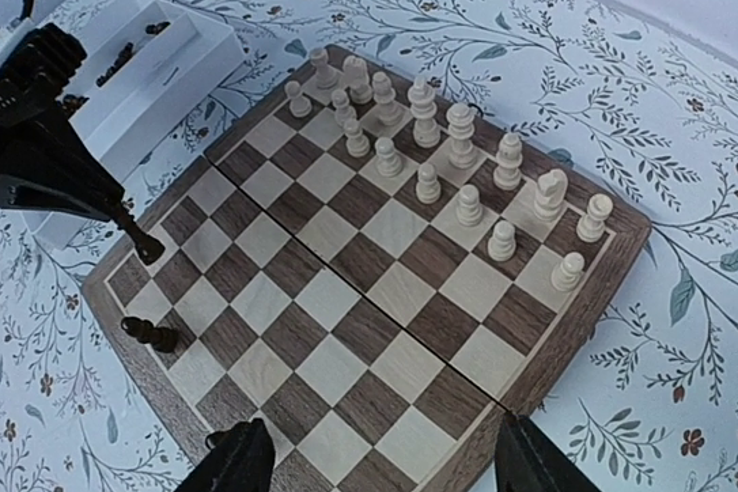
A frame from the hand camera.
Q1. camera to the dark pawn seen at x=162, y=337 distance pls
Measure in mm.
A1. About 254 millimeters

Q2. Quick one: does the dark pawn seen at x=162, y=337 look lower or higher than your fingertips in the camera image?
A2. Higher

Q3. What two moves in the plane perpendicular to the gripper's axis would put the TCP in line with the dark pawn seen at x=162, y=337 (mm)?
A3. Left: 130 millimeters, down: 94 millimeters

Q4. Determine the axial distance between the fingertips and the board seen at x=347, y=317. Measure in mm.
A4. About 141 millimeters

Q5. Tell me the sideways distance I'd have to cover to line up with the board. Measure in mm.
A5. Left: 16 millimeters

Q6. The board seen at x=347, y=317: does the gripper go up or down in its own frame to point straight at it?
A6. Down

